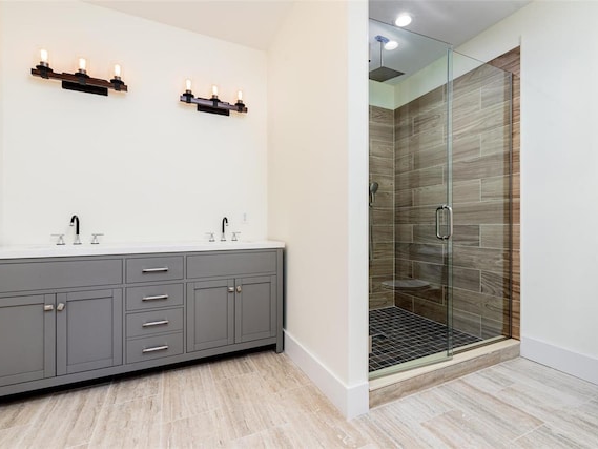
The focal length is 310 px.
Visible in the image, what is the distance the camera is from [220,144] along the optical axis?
2.74m

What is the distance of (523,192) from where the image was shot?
224 centimetres

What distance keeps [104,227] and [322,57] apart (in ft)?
6.43

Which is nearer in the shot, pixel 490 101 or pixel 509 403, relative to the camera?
pixel 509 403

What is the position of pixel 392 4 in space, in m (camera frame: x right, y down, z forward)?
(0.69, -1.60, 2.25)

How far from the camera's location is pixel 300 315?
2224mm

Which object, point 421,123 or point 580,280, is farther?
point 421,123

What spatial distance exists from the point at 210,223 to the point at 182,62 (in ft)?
4.46

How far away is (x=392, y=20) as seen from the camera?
2.45m

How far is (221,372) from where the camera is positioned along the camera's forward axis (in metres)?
2.13

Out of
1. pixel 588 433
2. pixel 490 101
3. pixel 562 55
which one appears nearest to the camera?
pixel 588 433

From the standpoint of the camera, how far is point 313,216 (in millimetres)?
2023

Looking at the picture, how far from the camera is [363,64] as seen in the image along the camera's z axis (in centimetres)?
163

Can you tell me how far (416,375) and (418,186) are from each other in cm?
171

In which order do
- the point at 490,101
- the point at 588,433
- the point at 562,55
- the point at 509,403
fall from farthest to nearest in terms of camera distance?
the point at 490,101
the point at 562,55
the point at 509,403
the point at 588,433

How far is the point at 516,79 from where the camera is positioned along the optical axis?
7.55ft

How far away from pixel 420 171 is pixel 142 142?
2418 millimetres

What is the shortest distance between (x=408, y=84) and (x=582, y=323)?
7.53ft

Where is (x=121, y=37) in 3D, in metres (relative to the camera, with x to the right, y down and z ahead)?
(-1.36, -1.44, 2.45)

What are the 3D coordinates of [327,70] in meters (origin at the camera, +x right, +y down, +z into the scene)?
(0.17, -0.90, 1.82)

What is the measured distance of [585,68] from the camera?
1884mm

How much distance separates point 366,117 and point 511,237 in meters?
1.60
